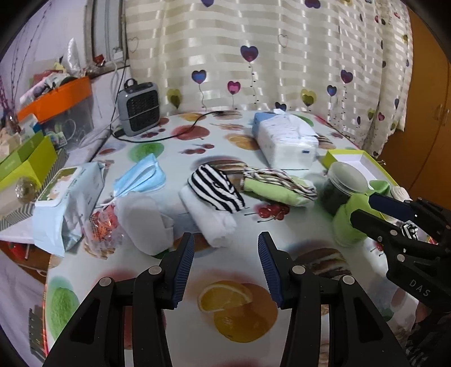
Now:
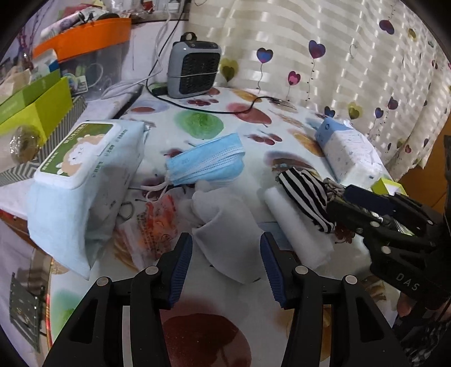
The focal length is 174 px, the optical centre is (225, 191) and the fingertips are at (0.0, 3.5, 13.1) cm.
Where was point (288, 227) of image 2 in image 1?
[195, 215]
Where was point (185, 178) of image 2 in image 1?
[122, 193]
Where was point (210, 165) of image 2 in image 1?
[135, 181]
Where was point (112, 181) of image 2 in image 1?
[78, 201]
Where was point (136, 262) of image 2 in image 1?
[93, 251]
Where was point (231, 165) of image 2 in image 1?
[152, 177]
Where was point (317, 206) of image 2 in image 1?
[213, 191]
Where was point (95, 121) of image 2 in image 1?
[68, 167]
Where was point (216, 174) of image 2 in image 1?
[143, 186]
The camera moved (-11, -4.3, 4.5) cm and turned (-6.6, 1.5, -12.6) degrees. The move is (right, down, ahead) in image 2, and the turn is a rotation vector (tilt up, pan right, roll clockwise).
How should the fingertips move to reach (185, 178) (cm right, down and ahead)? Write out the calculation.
Match in image 1: (122, 193)
Lens distortion: too large to triangulate
Depth by eye ≈ 17.4 cm
Right of the camera = (x - centre x) · depth / focal length = (185 - 225) · 17.4 / 174 = -4.0 cm
Down from the camera = (y - centre y) · depth / focal length = (178 - 191) · 17.4 / 174 = -1.3 cm
From the fingertips = (right, down, depth) - fingertips = (-4.0, -1.3, 17.4) - (0.0, 3.5, 13.1) = (-4.0, -4.8, 4.3) cm
Between the fingers? no
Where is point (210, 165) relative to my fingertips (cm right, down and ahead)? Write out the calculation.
Match in image 1: (135, 181)
Lens distortion: too large to triangulate
Depth by eye ≈ 17.1 cm
Right of the camera = (x - centre x) · depth / focal length = (210 - 225) · 17.1 / 174 = -1.5 cm
Down from the camera = (y - centre y) · depth / focal length = (165 - 191) · 17.1 / 174 = -2.6 cm
From the fingertips = (right, down, depth) - fingertips = (-1.5, -2.6, 17.1) - (0.0, 3.5, 13.1) = (-1.5, -6.1, 4.0) cm
Between the fingers? no
